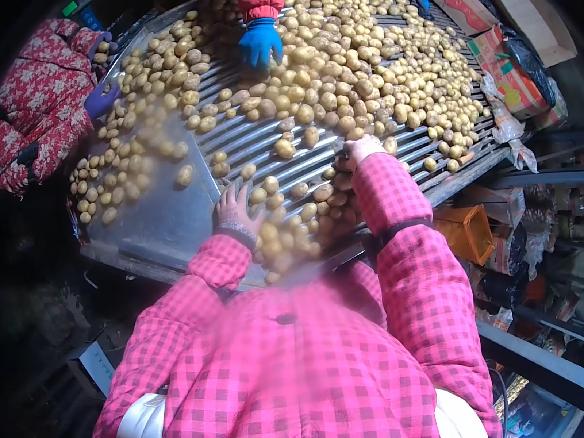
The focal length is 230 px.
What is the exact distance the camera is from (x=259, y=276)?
0.52 m

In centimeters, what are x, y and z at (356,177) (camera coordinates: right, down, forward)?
(11.5, -7.6, 39.0)

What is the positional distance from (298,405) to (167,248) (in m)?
0.48

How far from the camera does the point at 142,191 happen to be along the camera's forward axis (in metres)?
0.50

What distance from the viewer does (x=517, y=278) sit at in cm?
98.1

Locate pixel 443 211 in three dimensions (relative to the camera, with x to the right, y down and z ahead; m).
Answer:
(1.085, -0.085, 1.358)

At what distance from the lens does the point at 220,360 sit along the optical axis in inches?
5.56

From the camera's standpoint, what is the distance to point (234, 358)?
14.6 centimetres

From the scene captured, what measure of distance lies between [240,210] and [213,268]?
12.9cm

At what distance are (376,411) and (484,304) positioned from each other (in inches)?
80.56

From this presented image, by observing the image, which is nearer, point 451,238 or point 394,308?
point 394,308

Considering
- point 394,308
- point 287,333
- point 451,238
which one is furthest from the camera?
point 451,238

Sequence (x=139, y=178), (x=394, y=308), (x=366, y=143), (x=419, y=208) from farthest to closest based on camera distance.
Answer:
(x=139, y=178)
(x=366, y=143)
(x=419, y=208)
(x=394, y=308)

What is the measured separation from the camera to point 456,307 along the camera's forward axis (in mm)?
186

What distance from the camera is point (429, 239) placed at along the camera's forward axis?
25.3 cm

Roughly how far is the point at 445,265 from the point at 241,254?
0.34 metres

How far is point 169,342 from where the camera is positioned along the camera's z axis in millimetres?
229

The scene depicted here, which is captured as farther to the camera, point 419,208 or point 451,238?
point 451,238

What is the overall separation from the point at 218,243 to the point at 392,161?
0.34 meters

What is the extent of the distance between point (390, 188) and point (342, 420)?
0.31 meters

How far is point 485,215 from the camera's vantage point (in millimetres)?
866

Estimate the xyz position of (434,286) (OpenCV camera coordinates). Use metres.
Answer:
(0.168, 0.076, 0.218)

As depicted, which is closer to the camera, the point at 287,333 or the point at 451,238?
the point at 287,333
